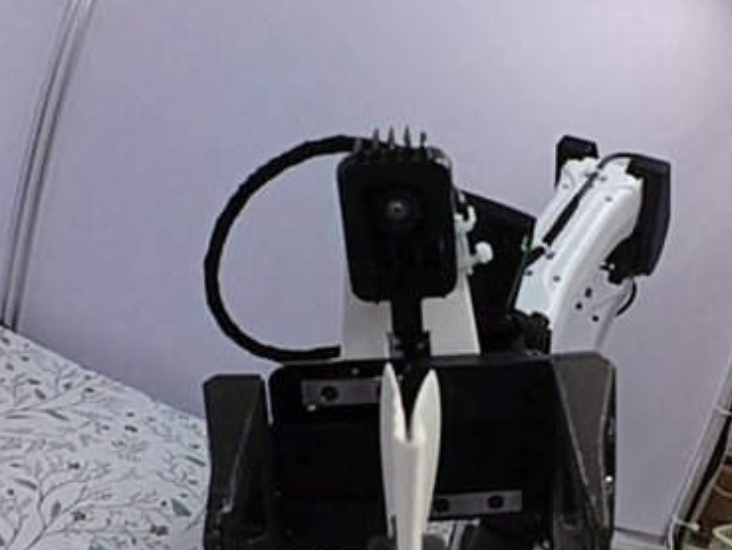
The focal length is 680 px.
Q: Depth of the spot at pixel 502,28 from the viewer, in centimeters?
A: ~78.9 centimeters
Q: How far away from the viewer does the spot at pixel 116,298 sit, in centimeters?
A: ~93.6 centimeters
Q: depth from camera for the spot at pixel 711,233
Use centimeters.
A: ~75.5 centimeters
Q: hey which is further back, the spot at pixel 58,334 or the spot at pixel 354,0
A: The spot at pixel 58,334
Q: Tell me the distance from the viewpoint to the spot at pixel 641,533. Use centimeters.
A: ~80.2 centimeters
